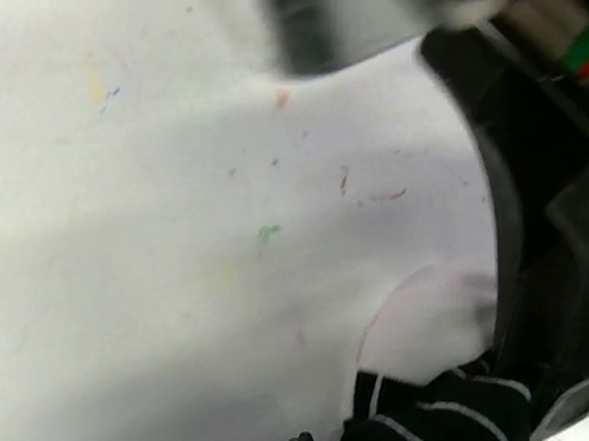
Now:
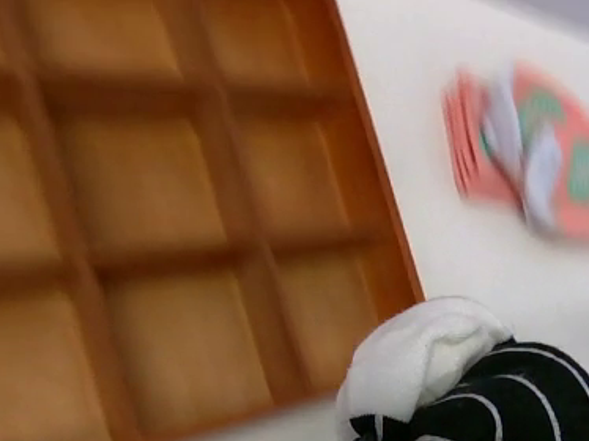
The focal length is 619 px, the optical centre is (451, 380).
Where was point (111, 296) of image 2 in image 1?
out of view
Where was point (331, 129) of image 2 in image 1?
out of view
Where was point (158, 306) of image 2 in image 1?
out of view
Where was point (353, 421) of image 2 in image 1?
moved
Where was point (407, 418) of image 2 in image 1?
moved
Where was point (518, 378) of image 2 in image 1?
moved
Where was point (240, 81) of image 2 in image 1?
out of view
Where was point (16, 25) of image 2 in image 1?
out of view
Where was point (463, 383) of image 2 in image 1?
moved
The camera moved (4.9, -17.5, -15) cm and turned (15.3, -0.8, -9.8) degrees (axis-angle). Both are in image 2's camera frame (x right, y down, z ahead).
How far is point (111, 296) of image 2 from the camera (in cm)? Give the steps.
Match in image 1: out of view, so can't triangulate
Depth: about 30.2 cm
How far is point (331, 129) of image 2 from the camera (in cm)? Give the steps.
Match in image 1: out of view, so can't triangulate
Depth: about 38.8 cm
